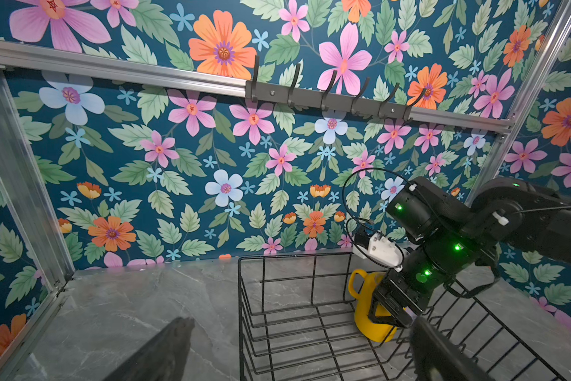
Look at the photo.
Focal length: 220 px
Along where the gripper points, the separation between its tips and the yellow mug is 8.2 inches.
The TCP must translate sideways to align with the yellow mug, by 5.6 inches right.
